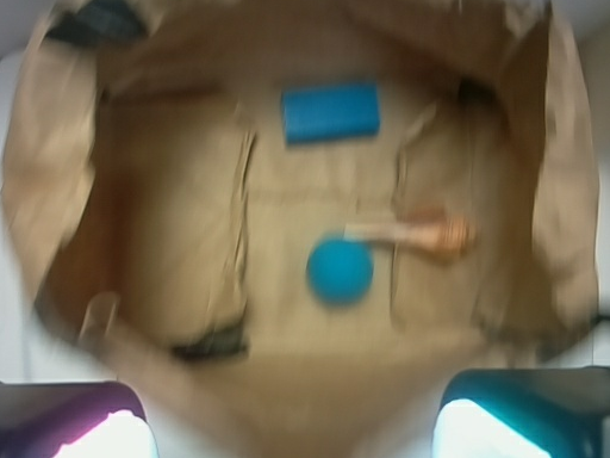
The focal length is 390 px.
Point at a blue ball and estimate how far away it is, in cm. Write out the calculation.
Location: (341, 268)
Endpoints: (307, 271), (372, 271)
Size in pixels = 372 − 307 = 65 px
True size ≈ 3.8 cm
Distance = focal length × true size / size in pixels = 390 × 3.8 / 65 = 22.8 cm
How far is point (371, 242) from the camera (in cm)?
25.6
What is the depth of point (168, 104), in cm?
25.2
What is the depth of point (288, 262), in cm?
25.6
